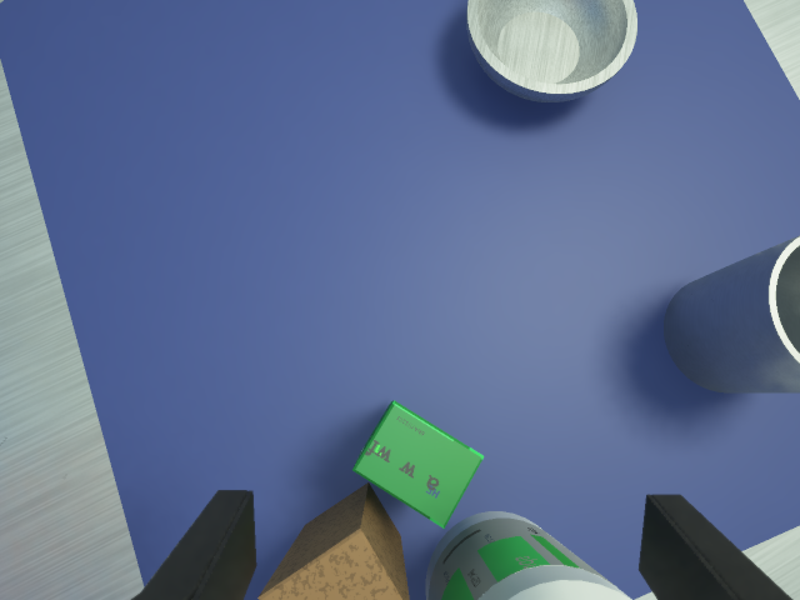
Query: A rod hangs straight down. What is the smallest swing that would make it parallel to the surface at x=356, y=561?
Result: roughly 90 deg
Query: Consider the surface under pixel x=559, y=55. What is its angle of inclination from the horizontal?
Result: roughly 0 deg
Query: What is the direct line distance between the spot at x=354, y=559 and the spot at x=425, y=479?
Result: roughly 3.5 cm
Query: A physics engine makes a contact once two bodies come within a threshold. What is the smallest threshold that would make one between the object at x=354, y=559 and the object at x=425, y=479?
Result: roughly 0.9 cm
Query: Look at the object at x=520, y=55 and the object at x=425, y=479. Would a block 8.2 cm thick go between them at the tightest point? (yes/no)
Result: yes
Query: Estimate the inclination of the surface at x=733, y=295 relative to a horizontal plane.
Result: roughly 89 deg
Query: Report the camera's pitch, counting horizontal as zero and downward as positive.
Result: roughly 79 deg
